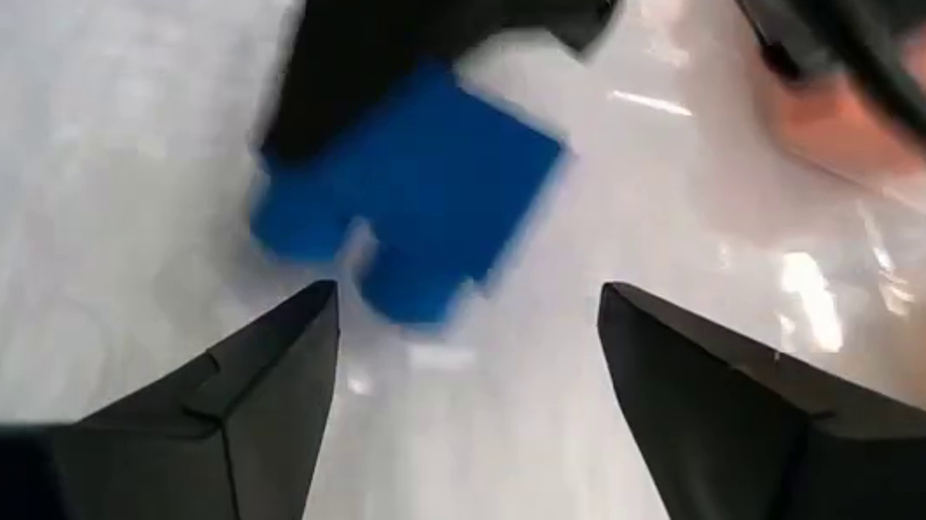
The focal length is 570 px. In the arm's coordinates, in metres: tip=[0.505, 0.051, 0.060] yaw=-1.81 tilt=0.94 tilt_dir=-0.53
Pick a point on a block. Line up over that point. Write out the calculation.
Block: pixel (409, 192)
Where the gripper would land: (376, 383)
Error right in the picture ≈ -0.013 m, ignoring height (the point only appears right of the landing spot because of the viewpoint)
Error up in the picture ≈ 0.025 m
Picture right, in the arm's axes = (cos(yaw), sin(yaw)) = (cos(-1.81), sin(-1.81)) = (-0.237, -0.972)
Picture up, in the arm's axes = (-sin(yaw), cos(yaw)) = (0.972, -0.237)
Move = error right × picture right + error up × picture up = -0.013 × (-0.237, -0.972) + 0.025 × (0.972, -0.237) = (0.027, 0.007) m
Target = tip + move = (0.505, 0.051) + (0.027, 0.007) = (0.532, 0.058) m
Length of the move = √(0.027² + 0.007²) = 0.028 m
Lined up before the move (within 0.02 m)? 0.028 ≥ 0.02, so no
